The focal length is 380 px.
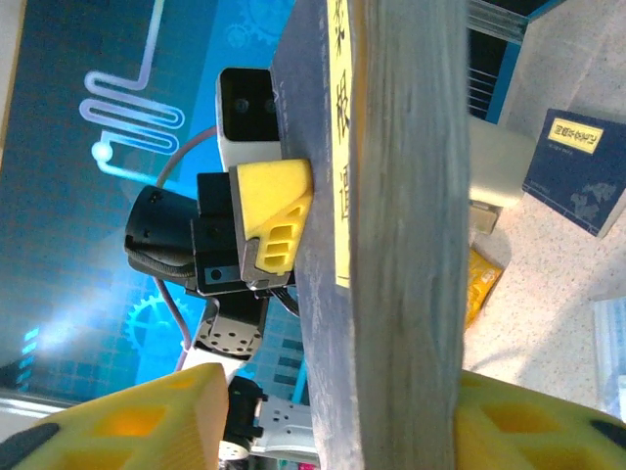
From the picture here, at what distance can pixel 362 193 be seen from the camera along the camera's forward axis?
0.211 feet

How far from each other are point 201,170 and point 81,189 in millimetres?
251

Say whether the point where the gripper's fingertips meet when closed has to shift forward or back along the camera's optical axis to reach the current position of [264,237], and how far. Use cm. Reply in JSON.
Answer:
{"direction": "forward", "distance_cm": 7.0}

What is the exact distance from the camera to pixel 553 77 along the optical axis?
0.627 m

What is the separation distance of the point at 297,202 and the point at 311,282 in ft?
0.106

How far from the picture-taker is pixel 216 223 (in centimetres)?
21.1

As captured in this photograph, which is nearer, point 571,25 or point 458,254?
point 458,254

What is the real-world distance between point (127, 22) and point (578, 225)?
84.7 centimetres

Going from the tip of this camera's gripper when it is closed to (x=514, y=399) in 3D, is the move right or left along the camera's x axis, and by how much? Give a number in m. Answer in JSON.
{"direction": "right", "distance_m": 0.036}

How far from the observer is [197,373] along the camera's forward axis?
82 mm

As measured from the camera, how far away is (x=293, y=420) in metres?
0.520

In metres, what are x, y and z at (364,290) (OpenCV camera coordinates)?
(0.008, 0.009, 0.065)

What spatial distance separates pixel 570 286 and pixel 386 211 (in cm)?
53.4

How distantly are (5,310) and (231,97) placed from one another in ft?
2.803

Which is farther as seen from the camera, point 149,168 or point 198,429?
point 149,168

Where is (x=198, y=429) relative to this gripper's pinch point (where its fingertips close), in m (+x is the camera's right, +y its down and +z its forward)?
(-0.023, 0.001, -0.022)

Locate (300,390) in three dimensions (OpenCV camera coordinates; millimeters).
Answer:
(-31, 346, 875)

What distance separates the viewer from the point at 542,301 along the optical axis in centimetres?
53.0

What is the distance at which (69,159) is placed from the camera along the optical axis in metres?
0.759

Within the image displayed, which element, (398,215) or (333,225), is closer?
(398,215)

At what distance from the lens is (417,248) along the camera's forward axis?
2.53 inches

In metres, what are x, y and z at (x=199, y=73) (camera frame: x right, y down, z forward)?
(-0.231, -0.330, 0.762)

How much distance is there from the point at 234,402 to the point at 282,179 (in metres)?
0.439

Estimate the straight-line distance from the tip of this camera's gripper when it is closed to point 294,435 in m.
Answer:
0.475

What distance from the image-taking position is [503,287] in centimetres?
62.1

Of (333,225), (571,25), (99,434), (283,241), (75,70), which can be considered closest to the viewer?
(99,434)

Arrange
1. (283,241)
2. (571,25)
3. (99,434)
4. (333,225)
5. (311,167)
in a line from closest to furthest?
(99,434) < (333,225) < (311,167) < (283,241) < (571,25)
